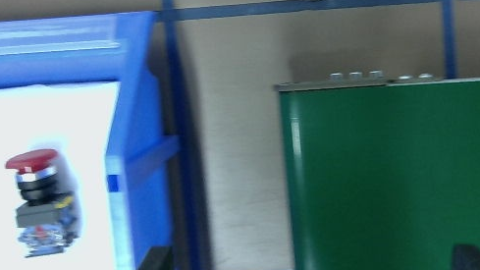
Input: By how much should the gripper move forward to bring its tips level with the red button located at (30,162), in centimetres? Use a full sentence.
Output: The red button located at (30,162) lies ahead of the gripper tips, along the gripper axis, by 17.7 cm.
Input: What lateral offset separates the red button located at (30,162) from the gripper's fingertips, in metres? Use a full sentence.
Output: Lining my fingers up with the red button located at (30,162) takes a sideways move of 0.201 m left.
